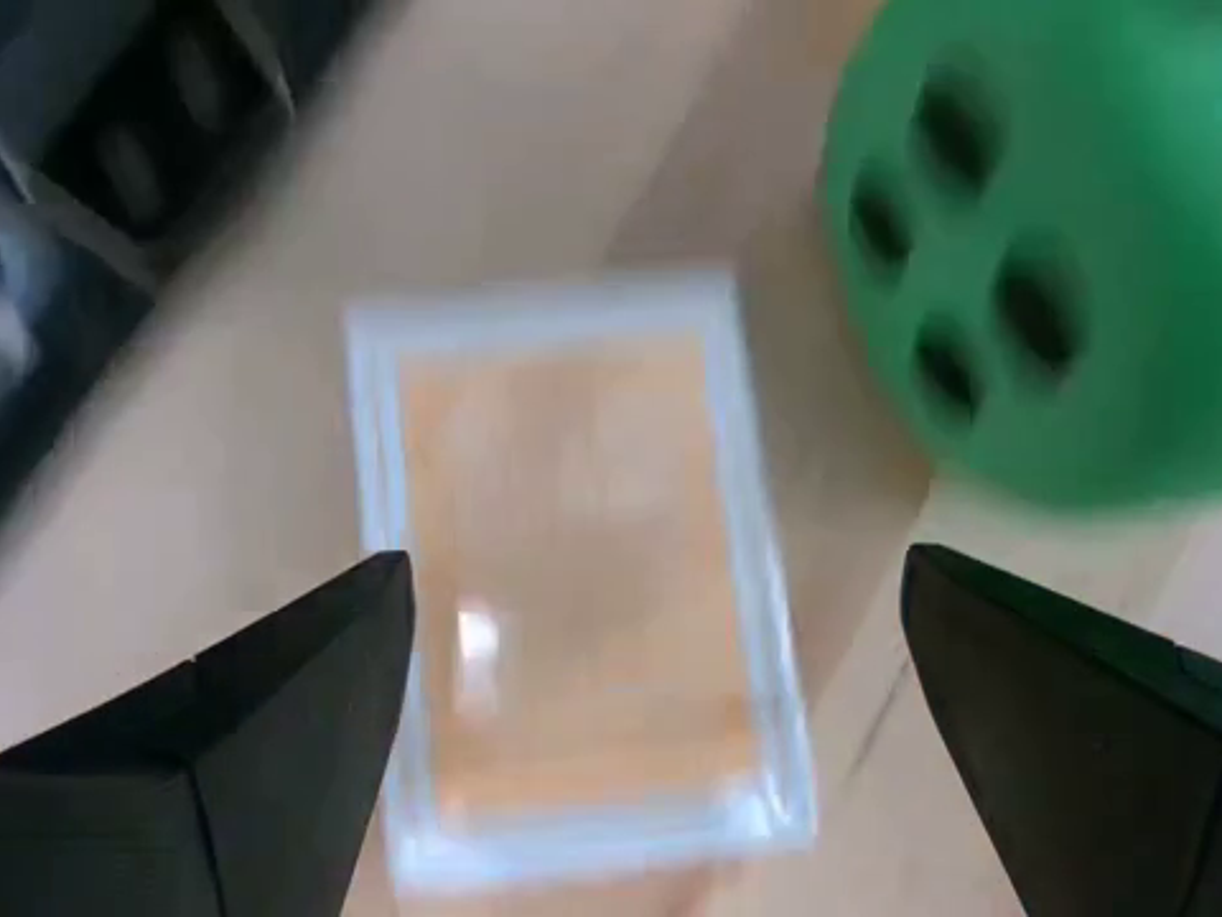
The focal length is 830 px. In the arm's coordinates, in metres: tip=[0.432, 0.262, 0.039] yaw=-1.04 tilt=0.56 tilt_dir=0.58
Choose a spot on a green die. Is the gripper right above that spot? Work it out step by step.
Green die: at (1121, 166)
Spot straight below the gripper: (667, 600)
Gap right in the picture ≈ 0.046 m
Gap up in the picture ≈ 0.043 m
Picture right, in the arm's axes = (cos(yaw), sin(yaw)) = (cos(-1.04), sin(-1.04)) = (0.506, -0.862)
Picture up, in the arm's axes = (-sin(yaw), cos(yaw)) = (0.862, 0.506)
Move = gap right * picture right + gap up * picture up = 0.046 * (0.506, -0.862) + 0.043 * (0.862, 0.506) = (0.060, -0.018) m
Target = tip + move = (0.432, 0.262) + (0.060, -0.018) = (0.492, 0.244) m
Length of the move = sqrt(0.060^2 + (-0.018)^2) = 0.063 m
Lined up (within 0.02 m)? 0.063 >= 0.02, so no
